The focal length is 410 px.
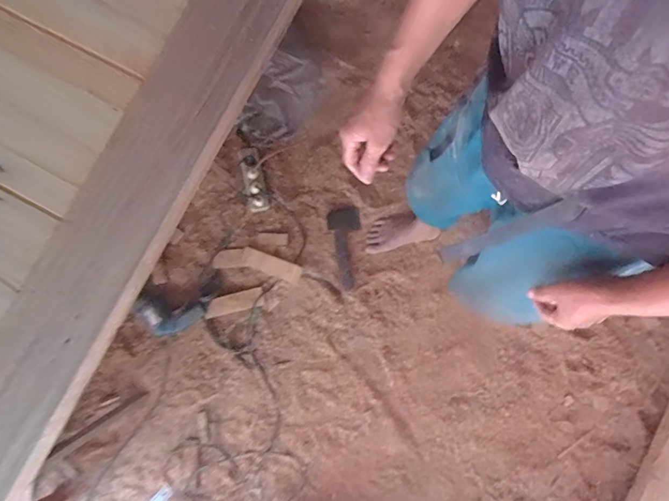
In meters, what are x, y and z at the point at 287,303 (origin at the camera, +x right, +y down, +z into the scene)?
(-0.144, 0.168, 1.295)

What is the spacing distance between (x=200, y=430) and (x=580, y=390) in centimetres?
115.2

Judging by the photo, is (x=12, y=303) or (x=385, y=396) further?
(x=385, y=396)

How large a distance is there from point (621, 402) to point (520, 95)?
1.266 metres

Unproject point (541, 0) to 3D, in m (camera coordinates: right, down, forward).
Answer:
(0.141, -0.170, 0.266)

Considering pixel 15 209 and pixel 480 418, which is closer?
pixel 15 209

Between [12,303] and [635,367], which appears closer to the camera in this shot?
[12,303]

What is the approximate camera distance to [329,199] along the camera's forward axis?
51.87 inches

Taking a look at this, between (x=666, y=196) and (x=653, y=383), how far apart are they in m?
1.172

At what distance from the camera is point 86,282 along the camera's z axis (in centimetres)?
50.8

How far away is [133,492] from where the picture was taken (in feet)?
3.926

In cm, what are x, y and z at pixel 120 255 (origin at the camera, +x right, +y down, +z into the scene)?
(-25.2, 0.6, 50.4)

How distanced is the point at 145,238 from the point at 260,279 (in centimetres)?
79.1

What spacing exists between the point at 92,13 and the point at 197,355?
0.946m

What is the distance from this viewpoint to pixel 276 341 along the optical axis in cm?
127.8

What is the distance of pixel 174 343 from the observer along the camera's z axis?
1266 mm

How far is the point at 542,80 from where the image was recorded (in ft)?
0.896

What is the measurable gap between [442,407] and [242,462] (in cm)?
61.7

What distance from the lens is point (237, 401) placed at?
1.258m

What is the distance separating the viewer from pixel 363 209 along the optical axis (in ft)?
4.288

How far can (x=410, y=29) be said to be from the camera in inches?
18.54
